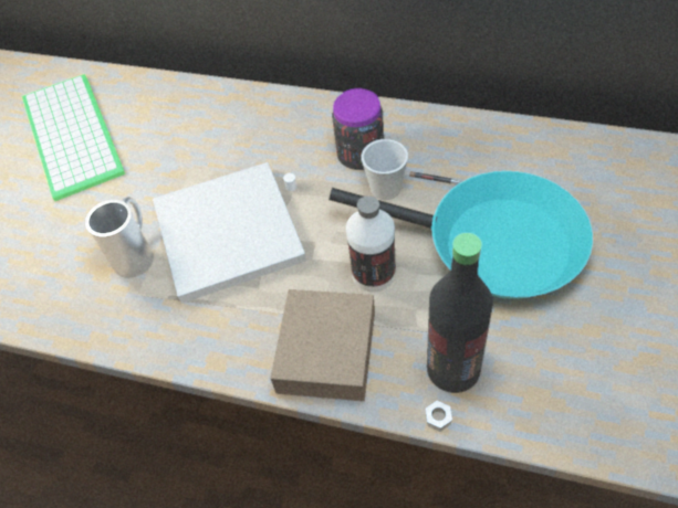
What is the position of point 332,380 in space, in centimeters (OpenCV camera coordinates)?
(-0.9, 16.9, 92.9)

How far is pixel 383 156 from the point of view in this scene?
1158 millimetres

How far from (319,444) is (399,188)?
2.756 ft

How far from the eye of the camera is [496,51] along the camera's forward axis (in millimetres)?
1230

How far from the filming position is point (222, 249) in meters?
1.11

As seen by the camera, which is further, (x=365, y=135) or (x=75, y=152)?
(x=75, y=152)

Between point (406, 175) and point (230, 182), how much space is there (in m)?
0.30

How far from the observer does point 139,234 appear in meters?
1.08

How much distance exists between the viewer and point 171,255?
110.8 centimetres

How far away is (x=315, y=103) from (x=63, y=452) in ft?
3.71

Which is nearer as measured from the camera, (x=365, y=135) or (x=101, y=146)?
(x=365, y=135)

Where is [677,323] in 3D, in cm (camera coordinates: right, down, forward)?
(48.6, 9.9, 99.0)

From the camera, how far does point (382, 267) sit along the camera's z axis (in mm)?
1014

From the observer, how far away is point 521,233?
1.10 m

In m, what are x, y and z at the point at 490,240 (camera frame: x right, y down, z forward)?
(0.240, -0.022, 1.095)

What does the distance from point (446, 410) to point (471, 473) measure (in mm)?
819

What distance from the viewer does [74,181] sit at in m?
1.23

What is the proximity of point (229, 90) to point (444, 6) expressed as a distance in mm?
445

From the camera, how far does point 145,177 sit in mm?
1243

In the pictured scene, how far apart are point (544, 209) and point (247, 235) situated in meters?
0.48
